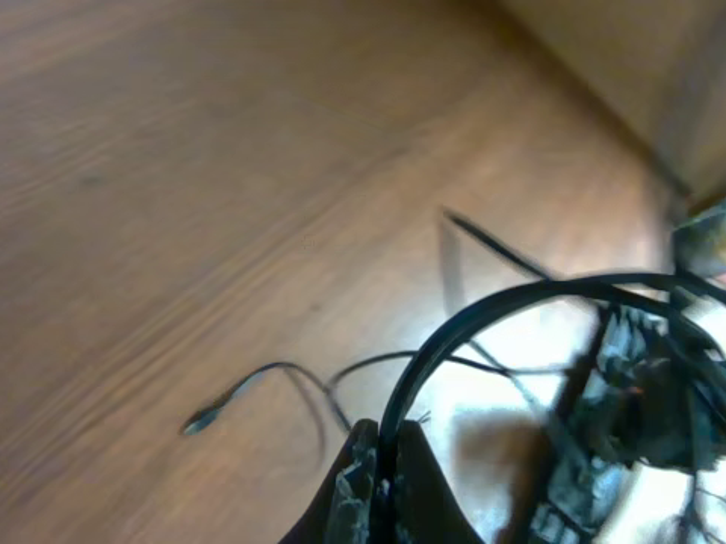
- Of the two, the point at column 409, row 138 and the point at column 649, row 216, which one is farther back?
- The point at column 649, row 216.
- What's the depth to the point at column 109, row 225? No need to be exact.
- 41 cm.
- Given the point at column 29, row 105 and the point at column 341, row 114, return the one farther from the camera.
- The point at column 341, row 114.
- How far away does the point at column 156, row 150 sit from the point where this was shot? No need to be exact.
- 46 cm.
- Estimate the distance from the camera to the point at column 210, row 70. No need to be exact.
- 52 cm.
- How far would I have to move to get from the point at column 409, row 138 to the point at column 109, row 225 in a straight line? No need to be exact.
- 34 cm.
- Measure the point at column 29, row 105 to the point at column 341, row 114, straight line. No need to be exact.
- 29 cm.
